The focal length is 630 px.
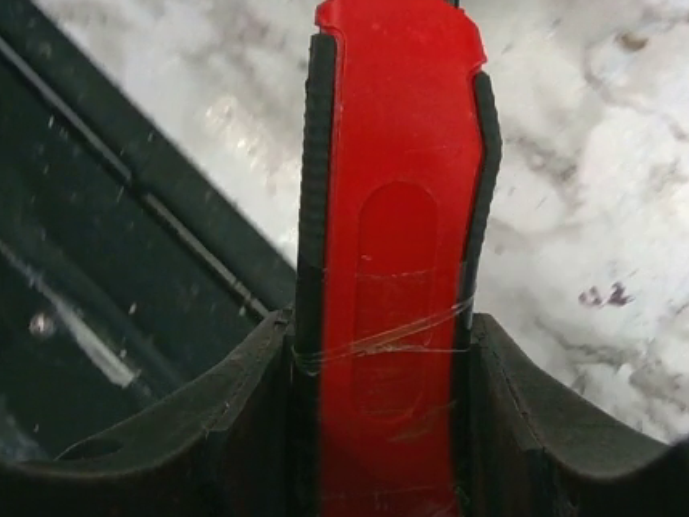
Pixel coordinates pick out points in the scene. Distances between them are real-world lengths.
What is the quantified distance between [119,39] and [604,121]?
8.45 inches

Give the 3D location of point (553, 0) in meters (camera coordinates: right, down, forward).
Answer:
(0.085, -0.105, 0.246)

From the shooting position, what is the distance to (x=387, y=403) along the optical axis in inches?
4.44

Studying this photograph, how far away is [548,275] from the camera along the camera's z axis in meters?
0.262

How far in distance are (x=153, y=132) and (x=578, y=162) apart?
0.189 metres

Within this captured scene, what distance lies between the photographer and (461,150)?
0.106 m

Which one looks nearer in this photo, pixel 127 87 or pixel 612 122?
pixel 612 122

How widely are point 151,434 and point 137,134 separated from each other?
23.9 cm

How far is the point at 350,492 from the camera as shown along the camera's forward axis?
115 mm

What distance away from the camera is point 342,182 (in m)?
0.105

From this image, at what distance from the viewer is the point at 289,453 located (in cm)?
11.1

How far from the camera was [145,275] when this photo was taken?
0.999 feet

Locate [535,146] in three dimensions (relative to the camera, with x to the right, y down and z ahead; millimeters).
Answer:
(80, -47, 256)

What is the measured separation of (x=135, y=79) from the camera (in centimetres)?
29.1

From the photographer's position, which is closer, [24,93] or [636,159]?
[636,159]

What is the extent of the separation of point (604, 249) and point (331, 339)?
0.184 meters

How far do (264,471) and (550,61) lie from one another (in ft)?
0.705

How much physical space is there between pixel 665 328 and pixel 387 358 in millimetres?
193

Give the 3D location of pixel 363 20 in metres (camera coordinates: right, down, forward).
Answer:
(0.003, -0.039, 0.103)

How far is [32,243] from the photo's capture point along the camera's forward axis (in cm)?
31.2

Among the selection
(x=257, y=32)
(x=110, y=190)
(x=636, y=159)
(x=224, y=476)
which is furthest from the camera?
(x=110, y=190)

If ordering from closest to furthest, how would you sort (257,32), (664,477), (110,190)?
(664,477)
(257,32)
(110,190)

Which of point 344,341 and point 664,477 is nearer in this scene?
point 664,477
